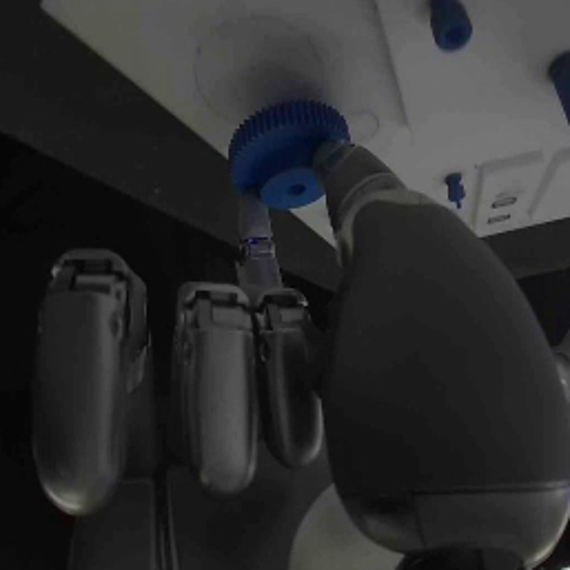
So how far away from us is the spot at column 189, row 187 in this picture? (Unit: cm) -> 22
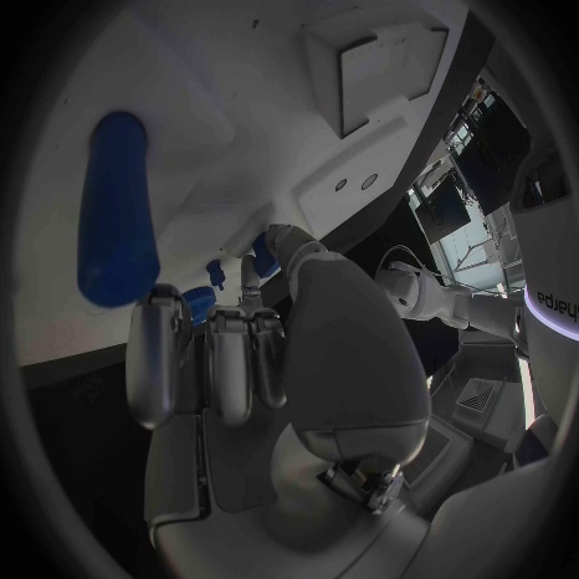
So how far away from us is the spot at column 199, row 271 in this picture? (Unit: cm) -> 14
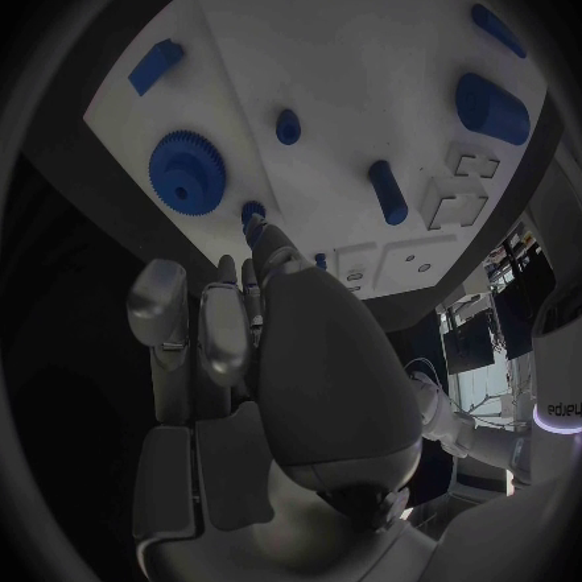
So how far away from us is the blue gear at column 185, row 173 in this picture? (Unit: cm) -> 10
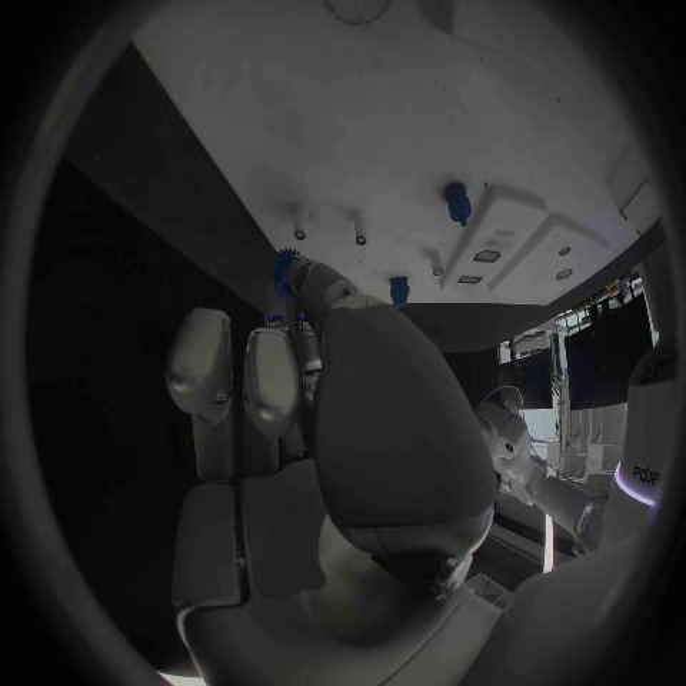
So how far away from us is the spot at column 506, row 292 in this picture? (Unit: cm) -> 19
